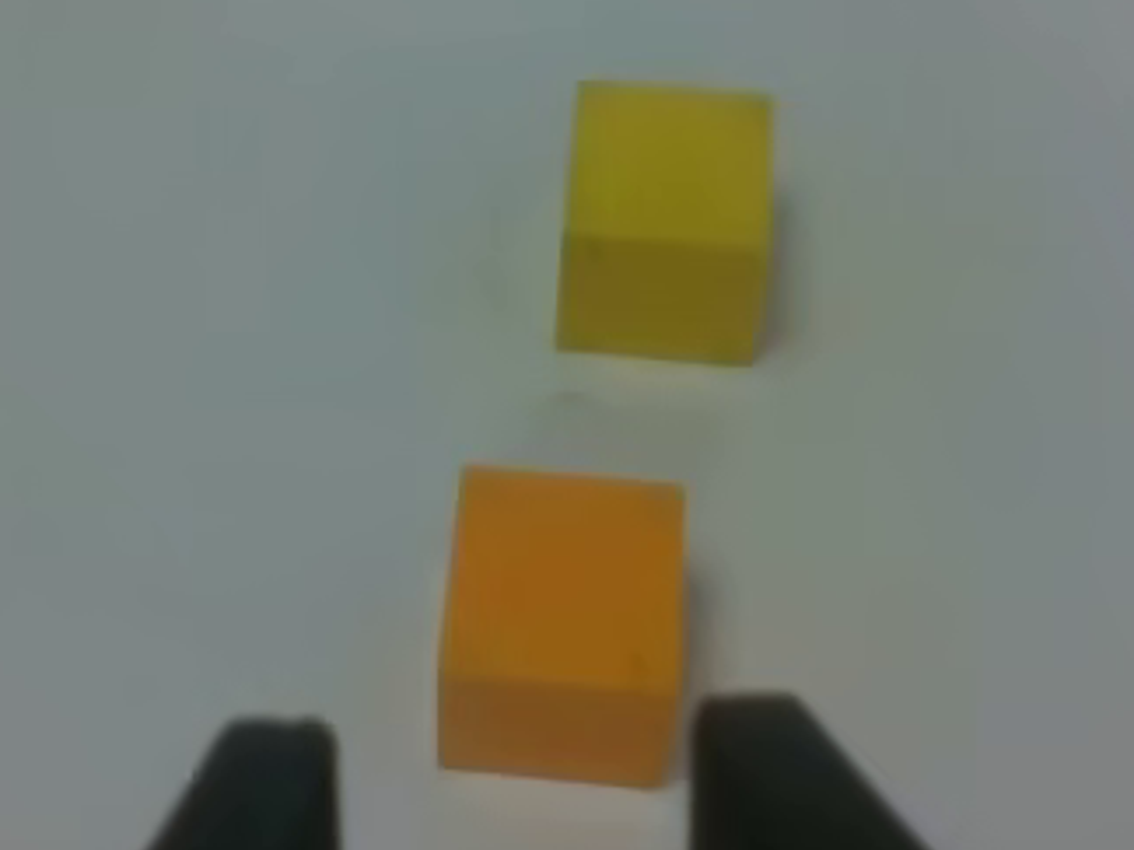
[request] Does the yellow cube @ (x=670, y=222) measure wider than 1 inch across?
1. Yes
2. No
[reply] 1
[request] Does the orange cube @ (x=561, y=620) measure wider than 2.5 inches across?
1. Yes
2. No
[reply] 2
[request] Estimate how far from the lens the orange cube @ (x=561, y=620) is.
1. 7.7 inches
2. 14.3 inches
3. 49.1 inches
4. 26.5 inches
[reply] 2
[request] How far away from the viewer does the yellow cube @ (x=670, y=222) sit?
1. 16.3 inches
2. 9.4 inches
[reply] 1
